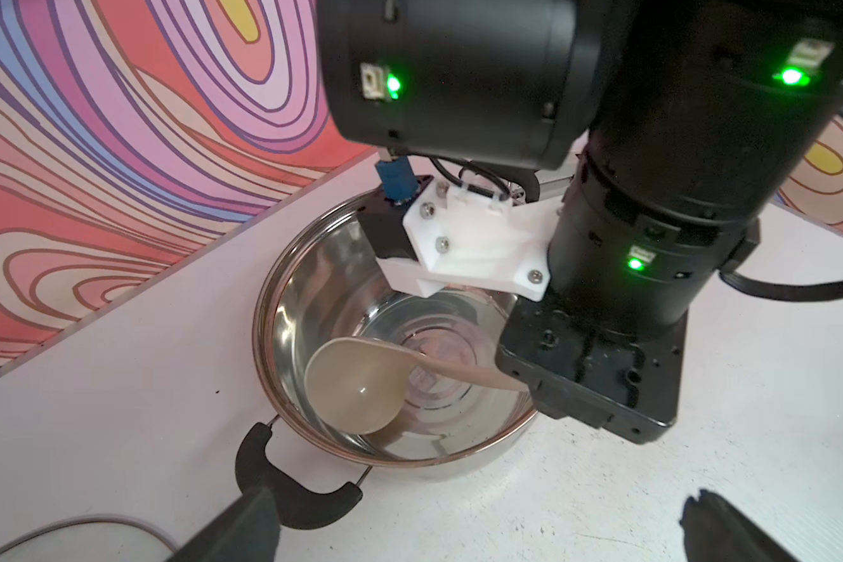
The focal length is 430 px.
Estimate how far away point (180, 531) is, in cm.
34.8
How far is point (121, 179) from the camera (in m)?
0.463
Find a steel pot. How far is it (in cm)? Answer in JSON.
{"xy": [329, 296], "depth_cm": 40.2}
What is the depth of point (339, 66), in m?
0.093
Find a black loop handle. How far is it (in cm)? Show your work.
Position in the image: (308, 510)
Endpoints: (238, 450), (339, 518)
Size in pixels = √((339 − 238)² + (518 − 450)²) = 122 px
Actual size ≈ 7.7 cm
Distance from the camera = focal length × actual size ÷ size in pixels = 430 × 7.7 ÷ 122 = 27.1 cm
